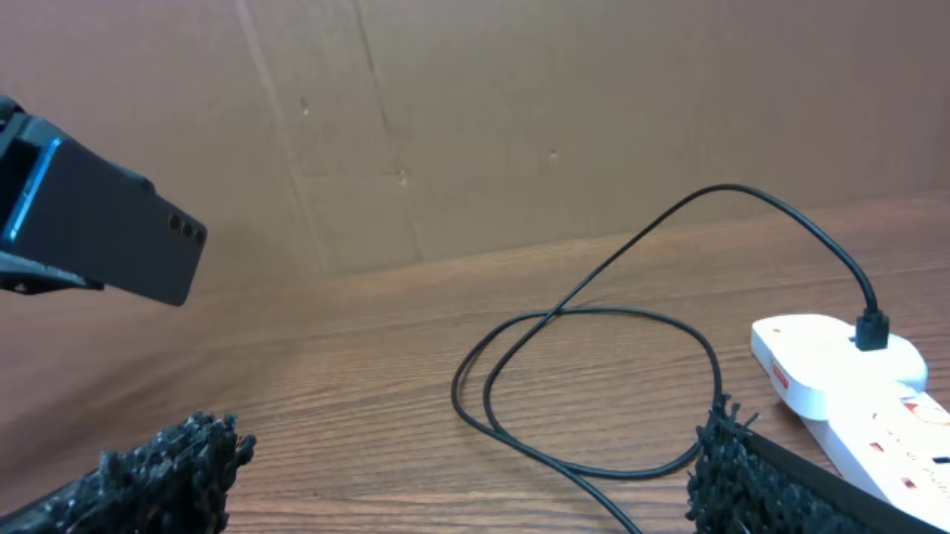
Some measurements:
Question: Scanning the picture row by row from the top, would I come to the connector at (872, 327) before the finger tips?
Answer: yes

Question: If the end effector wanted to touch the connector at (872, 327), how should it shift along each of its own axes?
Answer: 22.2 cm right, then 7.0 cm down, then 15.6 cm forward

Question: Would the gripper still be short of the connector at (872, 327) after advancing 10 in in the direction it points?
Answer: no

